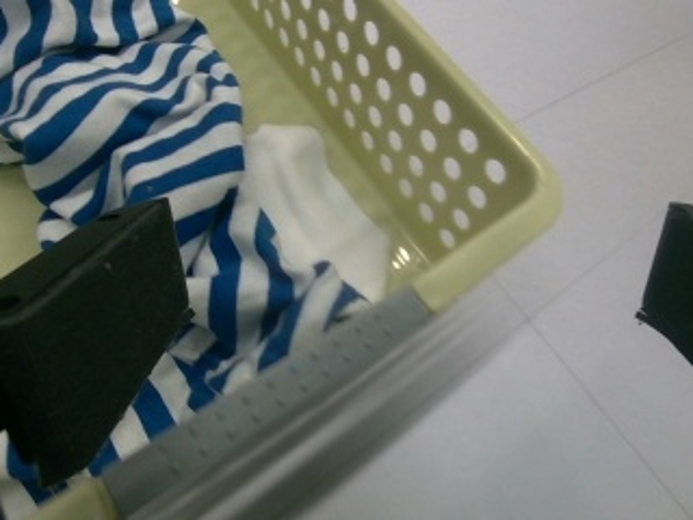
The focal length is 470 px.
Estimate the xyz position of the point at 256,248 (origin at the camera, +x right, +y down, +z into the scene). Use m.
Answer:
(-0.031, -0.004, 0.168)

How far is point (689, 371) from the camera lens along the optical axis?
0.213 meters

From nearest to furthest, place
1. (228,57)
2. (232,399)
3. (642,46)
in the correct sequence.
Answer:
(232,399)
(228,57)
(642,46)

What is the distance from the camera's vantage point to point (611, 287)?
227 millimetres

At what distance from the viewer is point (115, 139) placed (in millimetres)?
178

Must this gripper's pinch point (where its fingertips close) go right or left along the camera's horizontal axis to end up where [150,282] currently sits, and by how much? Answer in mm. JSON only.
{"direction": "left", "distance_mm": 46}

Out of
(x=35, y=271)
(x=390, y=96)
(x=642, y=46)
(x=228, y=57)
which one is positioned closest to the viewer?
(x=35, y=271)

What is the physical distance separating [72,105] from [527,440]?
8.54 inches

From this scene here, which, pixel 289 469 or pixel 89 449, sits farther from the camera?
pixel 289 469

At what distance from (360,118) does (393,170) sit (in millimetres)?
29

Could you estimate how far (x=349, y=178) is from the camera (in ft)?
0.767

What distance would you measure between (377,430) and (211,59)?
0.167 metres

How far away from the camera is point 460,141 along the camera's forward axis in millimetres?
171

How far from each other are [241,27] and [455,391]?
22.8cm

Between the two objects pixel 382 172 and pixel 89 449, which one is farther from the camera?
pixel 382 172

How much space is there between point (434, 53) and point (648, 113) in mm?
208

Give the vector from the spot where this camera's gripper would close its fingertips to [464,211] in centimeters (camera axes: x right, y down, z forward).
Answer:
(3.3, -1.5, 7.6)

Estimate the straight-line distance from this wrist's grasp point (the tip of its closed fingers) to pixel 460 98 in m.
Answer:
0.081

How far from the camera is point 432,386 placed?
0.194m

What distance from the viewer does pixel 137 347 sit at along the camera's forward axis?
77mm

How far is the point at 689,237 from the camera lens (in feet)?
0.239

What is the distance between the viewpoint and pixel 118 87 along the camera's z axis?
0.182 m

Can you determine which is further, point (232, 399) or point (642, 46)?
point (642, 46)

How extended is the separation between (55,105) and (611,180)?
0.890ft

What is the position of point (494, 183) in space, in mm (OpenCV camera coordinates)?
(53, -27, 164)

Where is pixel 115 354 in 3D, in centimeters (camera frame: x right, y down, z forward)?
(-3.4, 1.4, 7.2)

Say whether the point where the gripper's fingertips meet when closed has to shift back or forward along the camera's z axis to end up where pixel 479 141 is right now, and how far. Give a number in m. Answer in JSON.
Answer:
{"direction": "forward", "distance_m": 0.056}
